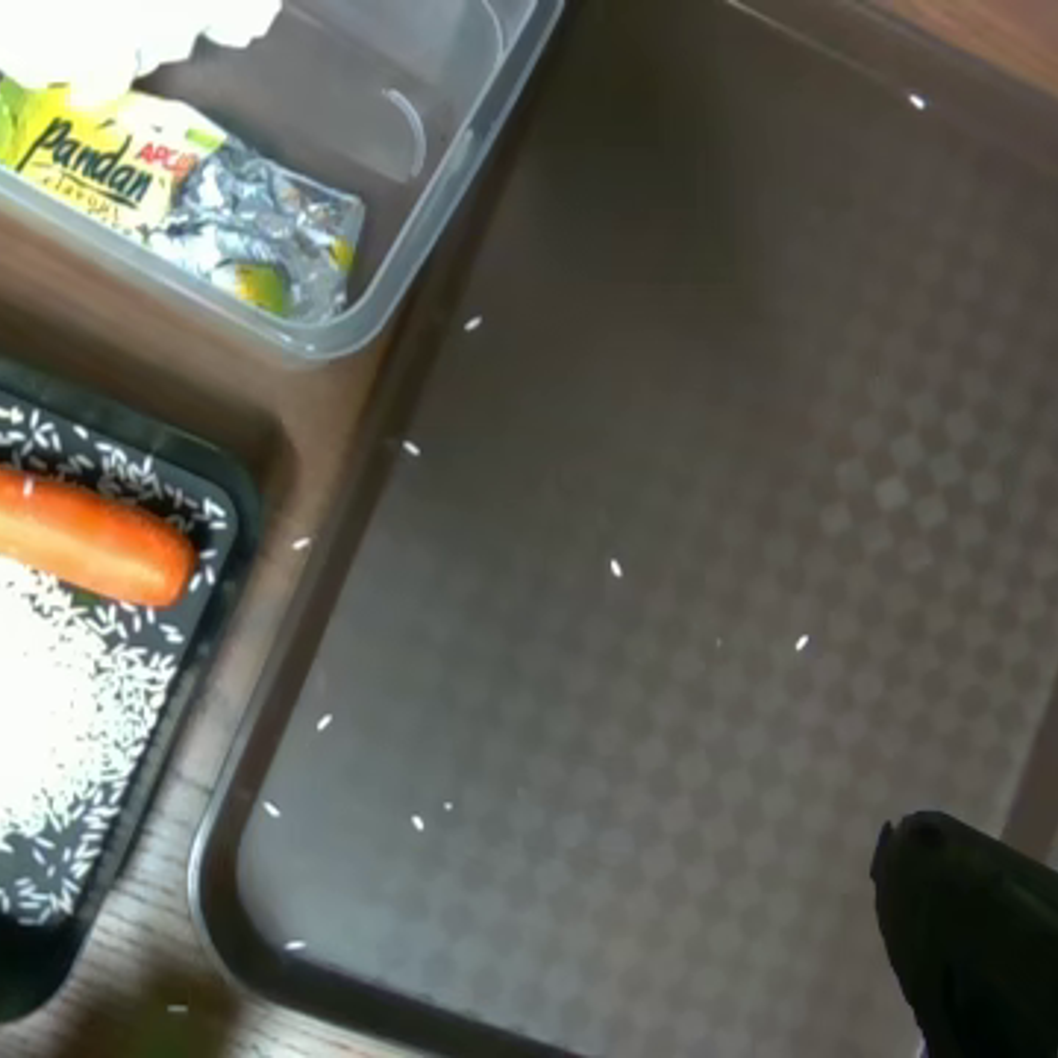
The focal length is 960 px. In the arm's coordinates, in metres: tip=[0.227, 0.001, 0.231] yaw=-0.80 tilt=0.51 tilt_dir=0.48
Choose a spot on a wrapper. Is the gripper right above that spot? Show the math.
Wrapper: pixel (174, 207)
Going straight down, the gripper lands at: (319, 645)
Error right in the image ~ -0.048 m
Error up in the image ~ 0.144 m
Image right, in the arm's axes = (cos(yaw), sin(yaw)) = (cos(-0.80), sin(-0.80)) = (0.697, -0.717)
Image up, in the arm's axes = (-sin(yaw), cos(yaw)) = (0.717, 0.697)
Move = error right * image right + error up * image up = -0.048 * (0.697, -0.717) + 0.144 * (0.717, 0.697) = (0.070, 0.135) m
New position = tip + move = (0.227, 0.001) + (0.070, 0.135) = (0.297, 0.136) m
Length of the move = sqrt(0.070**2 + 0.135**2) = 0.152 m
Lined up (within 0.02 m)? 0.152 >= 0.02, so no
